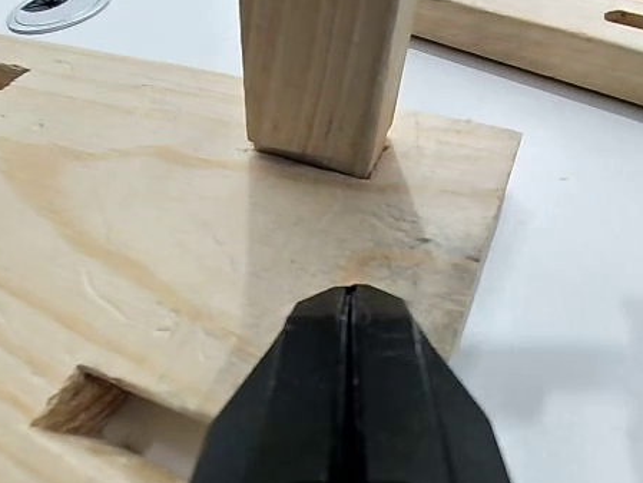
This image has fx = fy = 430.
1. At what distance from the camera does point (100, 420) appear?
3.9 in
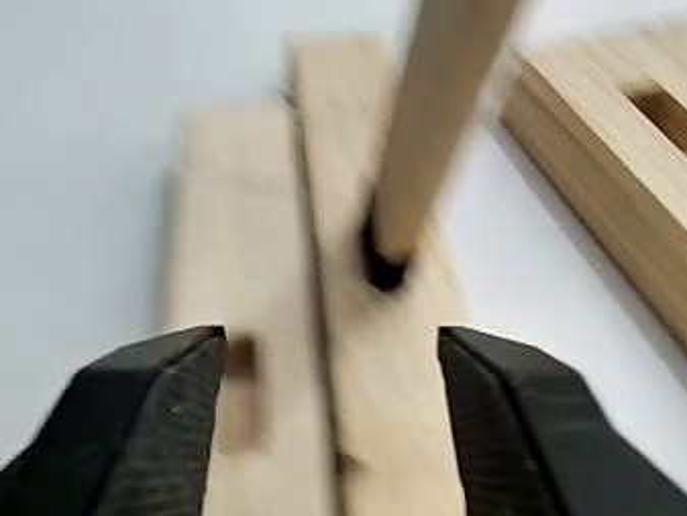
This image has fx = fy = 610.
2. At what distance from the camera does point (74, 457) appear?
2.4 in
